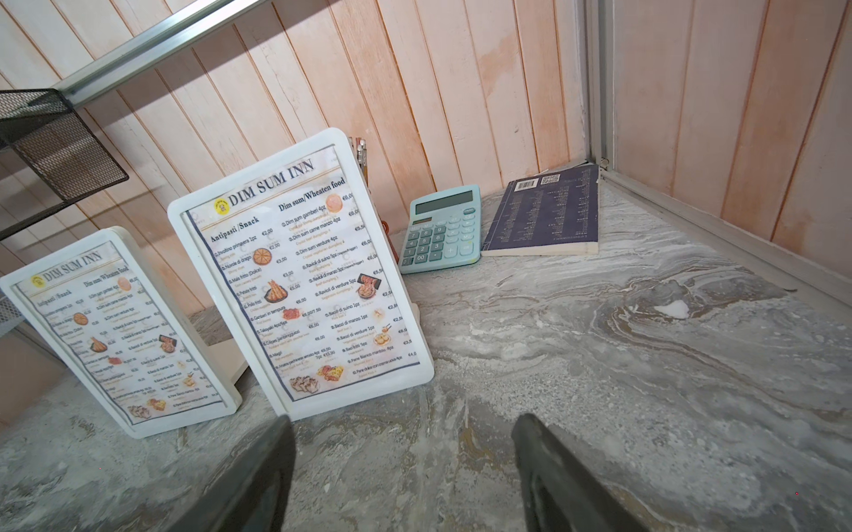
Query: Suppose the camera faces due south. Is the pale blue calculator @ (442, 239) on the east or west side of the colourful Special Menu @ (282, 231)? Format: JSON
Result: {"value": "west"}
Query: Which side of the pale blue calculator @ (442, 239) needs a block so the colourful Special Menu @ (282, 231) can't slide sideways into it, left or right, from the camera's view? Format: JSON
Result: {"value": "left"}
